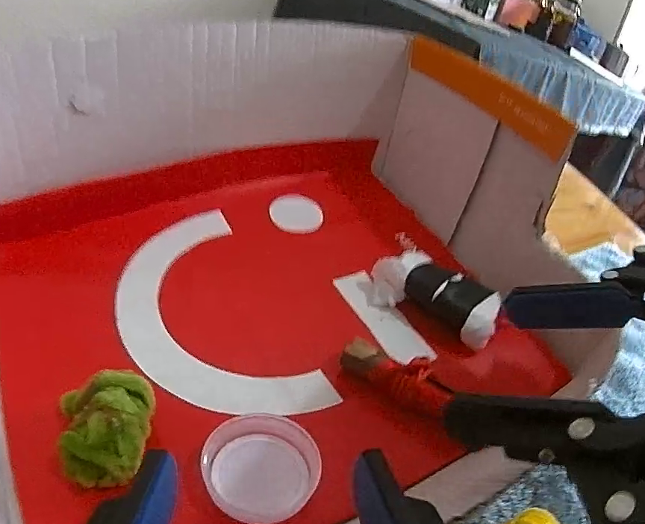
Input: In this image, is the black-and-white roll at (x=451, y=293) over 0.1 m away from the camera? Return a boolean.
Output: true
Input: So how far away from us is the red-wrapped stick at (x=402, y=383) in this picture?
Output: 0.198 m
Input: Is the distance from the camera to point (x=416, y=518) greater than the distance to the white cardboard box at (x=189, y=103)? Return a boolean.
Output: false
Input: How far is it from the red-wrapped stick at (x=402, y=383) over to the black-and-white roll at (x=451, y=293)?
Output: 0.061 m
